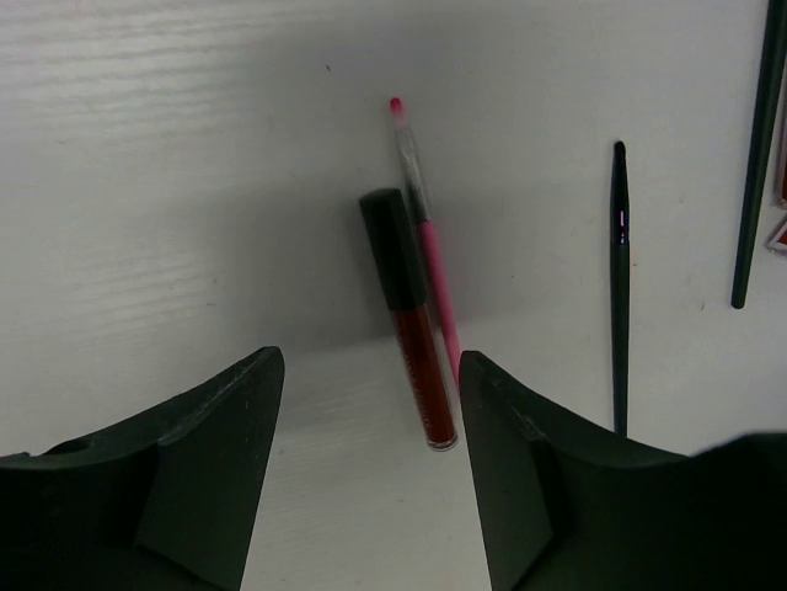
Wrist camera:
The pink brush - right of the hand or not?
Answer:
Yes.
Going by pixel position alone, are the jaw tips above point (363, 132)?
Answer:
No.
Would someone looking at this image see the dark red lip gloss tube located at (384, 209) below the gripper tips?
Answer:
No.
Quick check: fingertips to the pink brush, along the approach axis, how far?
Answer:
4.2 cm.
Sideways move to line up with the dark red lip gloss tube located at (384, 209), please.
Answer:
Right: 0.4 cm.
